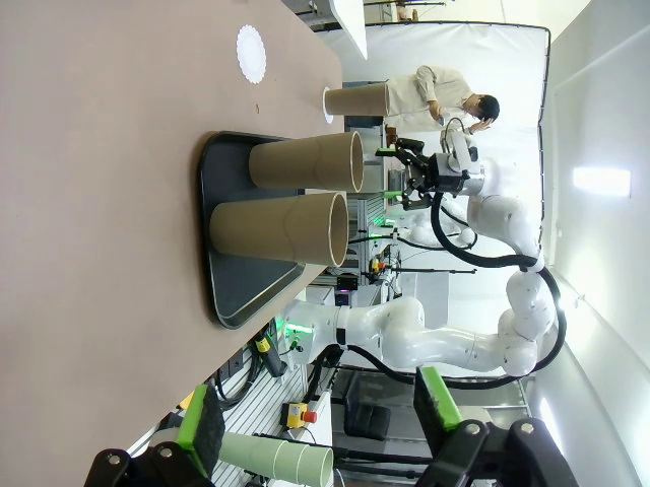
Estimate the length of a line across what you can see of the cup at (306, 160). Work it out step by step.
Actual span ≈ 6.8 cm
Edges: (306, 138), (306, 187)
Span in pixels = 187 − 138 = 49 px
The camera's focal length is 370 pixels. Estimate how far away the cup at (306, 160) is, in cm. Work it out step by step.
Depth = focal length × actual span / span in pixels = 370 × 6.8 / 49 = 51.3 cm
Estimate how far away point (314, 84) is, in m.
0.849
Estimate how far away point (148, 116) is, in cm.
32.4
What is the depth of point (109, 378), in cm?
28.4
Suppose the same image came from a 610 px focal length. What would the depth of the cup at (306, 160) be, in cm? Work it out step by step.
Depth = focal length × actual span / span in pixels = 610 × 6.8 / 49 = 84.7 cm
